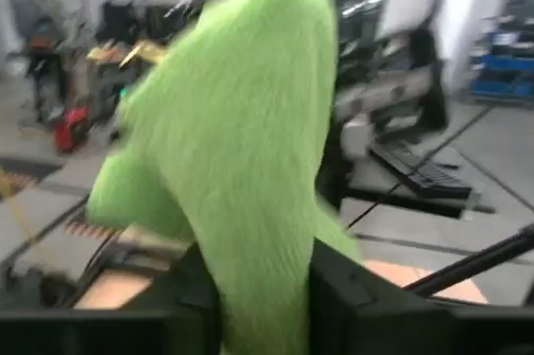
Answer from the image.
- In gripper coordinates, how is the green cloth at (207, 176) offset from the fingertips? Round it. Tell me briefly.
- Should be 1 cm left, 3 cm up and 3 cm back.
